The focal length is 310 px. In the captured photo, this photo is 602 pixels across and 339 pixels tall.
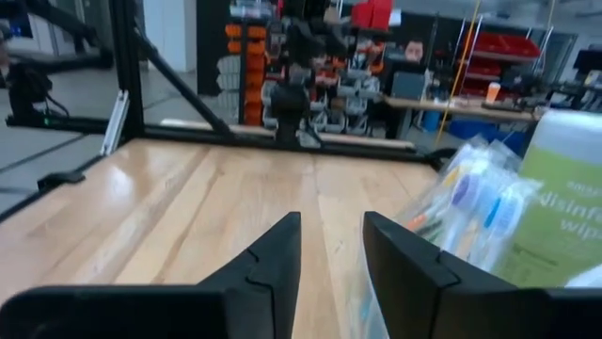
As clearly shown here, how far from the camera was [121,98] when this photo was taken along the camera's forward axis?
2.191 ft

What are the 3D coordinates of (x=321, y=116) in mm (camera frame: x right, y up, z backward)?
(143, 411, -2298)

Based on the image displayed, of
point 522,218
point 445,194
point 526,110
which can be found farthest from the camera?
point 526,110

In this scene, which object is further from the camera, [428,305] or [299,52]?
[299,52]

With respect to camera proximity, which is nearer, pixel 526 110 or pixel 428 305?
pixel 428 305

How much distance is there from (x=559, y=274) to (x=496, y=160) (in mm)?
164

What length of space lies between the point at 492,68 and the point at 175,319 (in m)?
4.593

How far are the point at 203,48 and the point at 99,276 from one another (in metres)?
3.947

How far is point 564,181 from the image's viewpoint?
282 mm

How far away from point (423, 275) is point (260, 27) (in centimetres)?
277.9

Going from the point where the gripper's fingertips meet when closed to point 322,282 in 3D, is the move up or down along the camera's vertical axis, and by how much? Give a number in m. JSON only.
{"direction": "down", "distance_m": 0.112}

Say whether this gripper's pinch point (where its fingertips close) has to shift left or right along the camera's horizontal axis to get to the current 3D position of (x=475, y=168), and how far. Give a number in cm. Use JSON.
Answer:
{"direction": "right", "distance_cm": 12.6}

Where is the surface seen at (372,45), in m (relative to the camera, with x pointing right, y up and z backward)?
(0.494, 0.874, -2.116)

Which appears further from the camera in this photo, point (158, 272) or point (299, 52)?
point (299, 52)

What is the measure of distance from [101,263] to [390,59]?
89.42 inches

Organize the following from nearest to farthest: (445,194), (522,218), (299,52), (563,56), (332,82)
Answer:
(522,218) < (445,194) < (299,52) < (332,82) < (563,56)

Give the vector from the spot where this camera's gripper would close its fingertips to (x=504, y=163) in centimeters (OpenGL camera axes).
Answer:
(15.1, 2.4, -13.2)

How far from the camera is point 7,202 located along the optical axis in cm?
42.6

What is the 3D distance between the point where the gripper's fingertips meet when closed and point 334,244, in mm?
328

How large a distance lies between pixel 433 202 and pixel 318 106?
2.037 m

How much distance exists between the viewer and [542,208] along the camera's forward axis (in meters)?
0.301

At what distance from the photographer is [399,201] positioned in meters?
0.568

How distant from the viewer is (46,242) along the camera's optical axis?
14.23 inches

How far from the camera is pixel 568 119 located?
288mm

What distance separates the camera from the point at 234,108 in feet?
9.269

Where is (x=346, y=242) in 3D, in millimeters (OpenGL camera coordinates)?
(63, -101, -429)

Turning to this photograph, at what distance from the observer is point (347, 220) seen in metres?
0.482
